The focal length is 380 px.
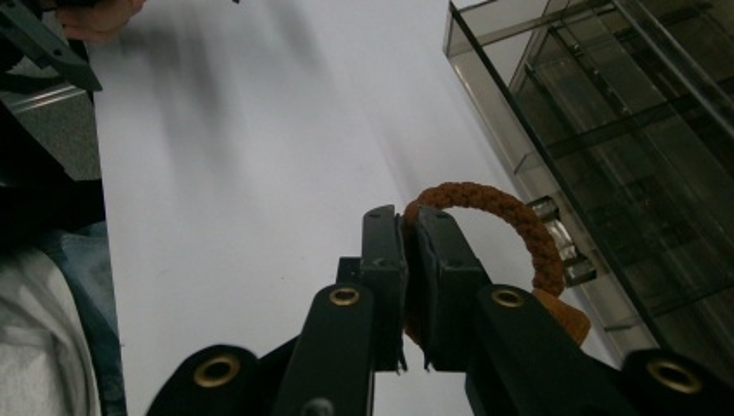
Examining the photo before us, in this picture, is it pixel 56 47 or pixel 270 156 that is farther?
pixel 270 156

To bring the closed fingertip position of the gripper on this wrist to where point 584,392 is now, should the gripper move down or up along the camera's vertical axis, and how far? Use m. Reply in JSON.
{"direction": "down", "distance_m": 0.017}

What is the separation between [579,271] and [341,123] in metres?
0.184

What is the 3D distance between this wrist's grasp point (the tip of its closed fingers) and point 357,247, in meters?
0.125

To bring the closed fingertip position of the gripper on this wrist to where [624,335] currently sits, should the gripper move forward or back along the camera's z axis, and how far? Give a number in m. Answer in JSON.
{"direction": "forward", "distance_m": 0.019}

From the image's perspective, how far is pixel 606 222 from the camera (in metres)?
0.212

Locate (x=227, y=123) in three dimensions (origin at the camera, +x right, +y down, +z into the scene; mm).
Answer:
(-102, -62, 276)

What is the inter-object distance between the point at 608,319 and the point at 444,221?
9.2 cm

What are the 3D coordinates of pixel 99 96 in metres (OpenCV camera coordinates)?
(-0.210, -0.088, 0.294)

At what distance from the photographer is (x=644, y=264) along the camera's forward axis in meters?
0.201

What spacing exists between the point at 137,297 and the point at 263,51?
0.664 ft

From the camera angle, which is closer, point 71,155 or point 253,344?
point 253,344

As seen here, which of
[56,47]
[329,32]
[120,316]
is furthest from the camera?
[329,32]

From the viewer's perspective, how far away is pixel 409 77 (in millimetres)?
282

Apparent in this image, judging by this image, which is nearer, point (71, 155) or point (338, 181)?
point (338, 181)

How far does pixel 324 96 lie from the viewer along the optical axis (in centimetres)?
28.0

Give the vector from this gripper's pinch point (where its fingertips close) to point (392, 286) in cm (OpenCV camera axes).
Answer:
(-0.4, 0.9, -3.8)

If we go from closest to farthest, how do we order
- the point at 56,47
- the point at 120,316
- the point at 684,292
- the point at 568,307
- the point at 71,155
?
1. the point at 568,307
2. the point at 56,47
3. the point at 684,292
4. the point at 120,316
5. the point at 71,155

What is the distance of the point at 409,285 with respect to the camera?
0.089 meters

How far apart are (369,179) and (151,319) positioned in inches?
6.31

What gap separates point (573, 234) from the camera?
0.456 feet

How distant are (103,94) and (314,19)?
7.00 inches

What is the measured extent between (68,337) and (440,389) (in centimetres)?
31.8

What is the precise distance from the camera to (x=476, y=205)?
94mm

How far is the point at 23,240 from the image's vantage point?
1.176ft

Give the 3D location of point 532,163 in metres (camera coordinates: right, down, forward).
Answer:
(0.067, -0.018, 0.151)

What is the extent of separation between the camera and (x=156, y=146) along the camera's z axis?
273 mm
